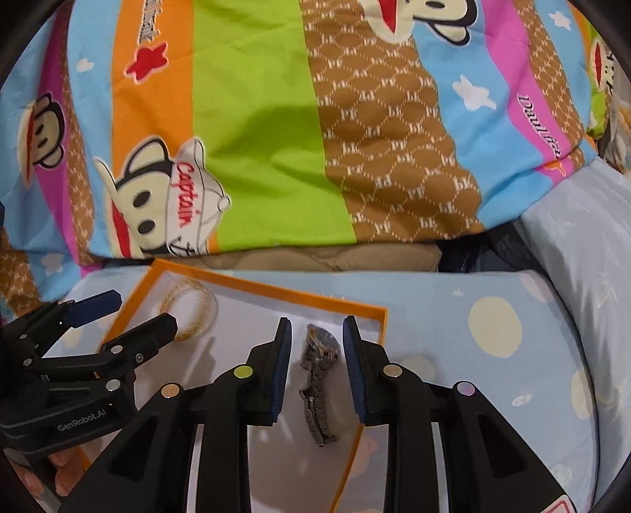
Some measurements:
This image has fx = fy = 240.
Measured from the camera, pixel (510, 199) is 18.4 centimeters away.
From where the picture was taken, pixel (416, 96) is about 20.6 centimeters away.
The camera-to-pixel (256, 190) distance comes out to 26.4 centimeters.
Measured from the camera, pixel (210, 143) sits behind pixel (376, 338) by 8.1 centimeters.
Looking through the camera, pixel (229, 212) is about 26.9 centimeters away.
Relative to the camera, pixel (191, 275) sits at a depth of 20.1 centimeters.
